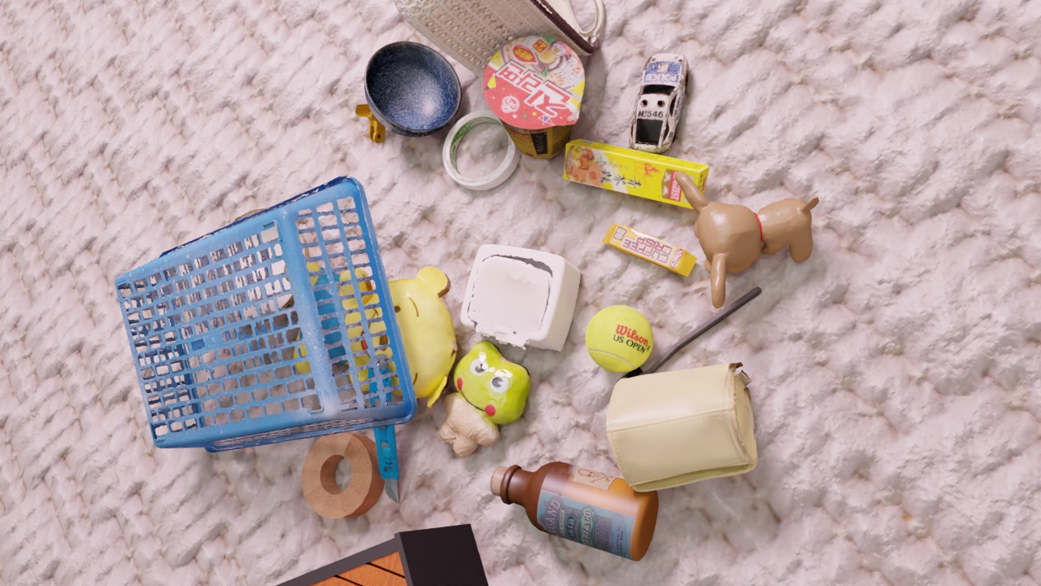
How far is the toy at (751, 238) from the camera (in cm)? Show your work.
Edge pixels: (686, 199), (818, 199)
True span across the line of sight ≈ 12.1 cm
Span in the image = 818 - 686 = 132 px
Focal length ≈ 750 px
Depth = focal length · true span / span in the image = 750 · 12.1 / 132 = 68.8 cm
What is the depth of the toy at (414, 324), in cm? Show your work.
Edge pixels: (427, 266), (427, 407)
True span across the line of sight ≈ 15.6 cm
Span in the image = 407 - 266 = 141 px
Depth = focal length · true span / span in the image = 750 · 15.6 / 141 = 83.0 cm
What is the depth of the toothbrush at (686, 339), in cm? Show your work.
Edge pixels: (628, 378), (760, 288)
True span across the line of sight ≈ 15.5 cm
Span in the image = √((760 - 628)² + (378 - 288)²) = 160 px
Depth = focal length · true span / span in the image = 750 · 15.5 / 160 = 72.7 cm
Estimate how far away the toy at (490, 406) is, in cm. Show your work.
Edge pixels: (522, 365), (456, 455)
True span across the line of sight ≈ 11.6 cm
Span in the image = √((522 - 456)² + (455 - 365)²) = 112 px
Depth = focal length · true span / span in the image = 750 · 11.6 / 112 = 77.7 cm
